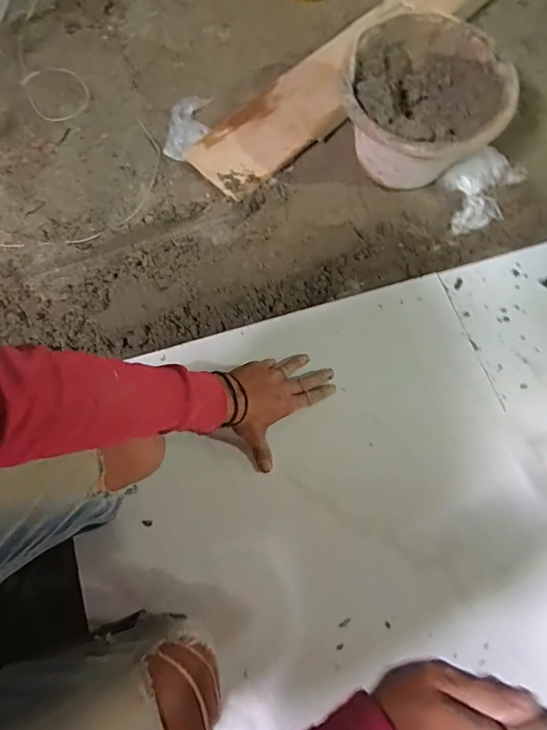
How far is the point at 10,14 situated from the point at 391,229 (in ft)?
2.842

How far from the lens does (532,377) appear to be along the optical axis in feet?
2.120

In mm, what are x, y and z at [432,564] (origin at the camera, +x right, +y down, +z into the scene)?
(198, 248, 557)

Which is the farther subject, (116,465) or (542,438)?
(542,438)

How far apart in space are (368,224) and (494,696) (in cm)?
64.0

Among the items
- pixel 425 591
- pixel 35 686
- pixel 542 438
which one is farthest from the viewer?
pixel 542 438

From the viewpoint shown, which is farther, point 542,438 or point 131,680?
point 542,438

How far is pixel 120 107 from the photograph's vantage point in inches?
31.73

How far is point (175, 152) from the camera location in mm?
773

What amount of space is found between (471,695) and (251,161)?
75.9 cm

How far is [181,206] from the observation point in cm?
74.3

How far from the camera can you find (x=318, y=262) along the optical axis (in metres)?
0.725

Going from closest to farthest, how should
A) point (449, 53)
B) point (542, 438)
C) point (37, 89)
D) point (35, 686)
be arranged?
1. point (35, 686)
2. point (542, 438)
3. point (449, 53)
4. point (37, 89)

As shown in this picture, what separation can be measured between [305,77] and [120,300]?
1.794ft

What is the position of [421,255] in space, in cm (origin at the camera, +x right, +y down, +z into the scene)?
(24.1, -17.8, 71.6)

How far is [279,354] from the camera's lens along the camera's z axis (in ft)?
2.058

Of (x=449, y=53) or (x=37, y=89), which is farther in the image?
(x=37, y=89)

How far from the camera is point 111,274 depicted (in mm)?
690

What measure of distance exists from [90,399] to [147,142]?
0.621 meters

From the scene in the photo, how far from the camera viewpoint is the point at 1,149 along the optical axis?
0.771 m

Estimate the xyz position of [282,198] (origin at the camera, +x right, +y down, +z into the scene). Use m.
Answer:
(0.016, -0.290, 0.758)

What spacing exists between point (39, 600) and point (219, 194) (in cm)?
64.0

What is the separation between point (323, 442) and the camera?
61.1 cm
